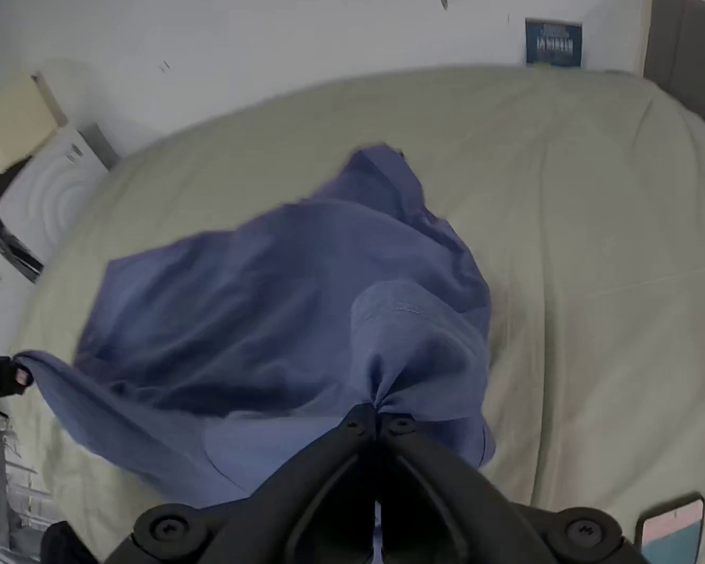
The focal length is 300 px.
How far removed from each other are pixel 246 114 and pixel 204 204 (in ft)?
1.434

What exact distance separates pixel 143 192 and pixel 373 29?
77.6 cm

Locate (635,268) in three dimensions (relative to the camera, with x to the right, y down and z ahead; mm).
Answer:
(278, -14, 208)

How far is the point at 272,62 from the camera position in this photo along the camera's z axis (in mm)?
777

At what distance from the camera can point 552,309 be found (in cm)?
22.3

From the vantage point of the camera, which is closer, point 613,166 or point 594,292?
point 594,292

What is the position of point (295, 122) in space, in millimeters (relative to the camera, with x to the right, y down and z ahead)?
(-131, -348, 598)

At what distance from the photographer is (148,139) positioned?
110.2cm

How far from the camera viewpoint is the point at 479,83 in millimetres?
514

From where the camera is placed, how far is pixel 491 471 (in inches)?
6.95

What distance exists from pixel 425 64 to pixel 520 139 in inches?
21.98

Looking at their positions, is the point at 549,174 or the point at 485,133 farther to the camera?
the point at 485,133

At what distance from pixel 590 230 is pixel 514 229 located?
8.7 cm

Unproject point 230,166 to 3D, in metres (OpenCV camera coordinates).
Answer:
(-0.250, -0.231, 0.555)

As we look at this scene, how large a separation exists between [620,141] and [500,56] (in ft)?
1.787

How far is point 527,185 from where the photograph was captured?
30.4cm

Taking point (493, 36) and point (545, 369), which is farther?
point (493, 36)

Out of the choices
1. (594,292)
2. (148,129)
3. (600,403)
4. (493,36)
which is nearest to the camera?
(600,403)

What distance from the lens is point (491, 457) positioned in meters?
0.176

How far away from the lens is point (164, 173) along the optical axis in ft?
2.275

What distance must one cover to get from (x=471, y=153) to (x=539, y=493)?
15.55 inches

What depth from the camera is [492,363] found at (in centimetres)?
21.9

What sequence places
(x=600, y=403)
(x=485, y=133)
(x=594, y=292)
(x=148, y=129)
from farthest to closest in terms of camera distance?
(x=148, y=129), (x=485, y=133), (x=594, y=292), (x=600, y=403)
